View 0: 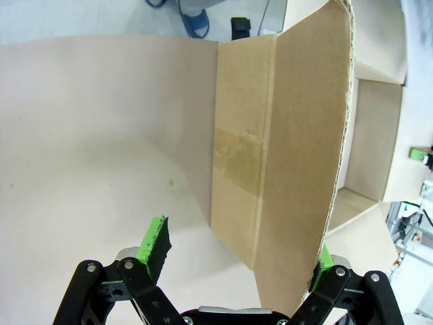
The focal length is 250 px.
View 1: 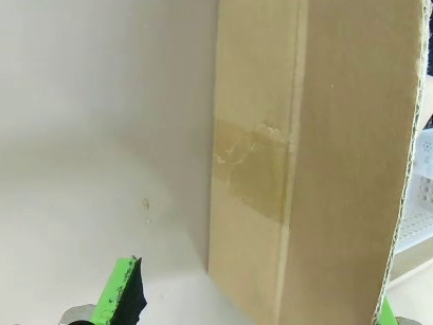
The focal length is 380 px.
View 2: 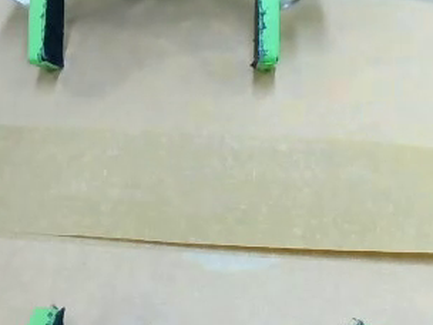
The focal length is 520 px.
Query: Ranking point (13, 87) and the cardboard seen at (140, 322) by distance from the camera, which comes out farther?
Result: point (13, 87)
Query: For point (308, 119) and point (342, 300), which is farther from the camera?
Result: point (308, 119)
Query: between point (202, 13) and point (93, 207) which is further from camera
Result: point (202, 13)
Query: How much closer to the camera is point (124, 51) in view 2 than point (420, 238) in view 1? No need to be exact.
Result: 7 inches
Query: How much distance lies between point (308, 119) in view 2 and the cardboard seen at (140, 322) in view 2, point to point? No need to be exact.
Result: 4 inches
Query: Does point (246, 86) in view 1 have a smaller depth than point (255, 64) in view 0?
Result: no
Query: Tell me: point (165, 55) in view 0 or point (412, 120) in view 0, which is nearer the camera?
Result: point (165, 55) in view 0
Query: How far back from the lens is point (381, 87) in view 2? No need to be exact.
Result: 8 inches
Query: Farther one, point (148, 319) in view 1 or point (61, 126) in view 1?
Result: point (148, 319) in view 1
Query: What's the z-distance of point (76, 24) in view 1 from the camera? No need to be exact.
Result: 9 inches
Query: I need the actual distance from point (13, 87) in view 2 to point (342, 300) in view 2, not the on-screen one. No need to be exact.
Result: 6 inches
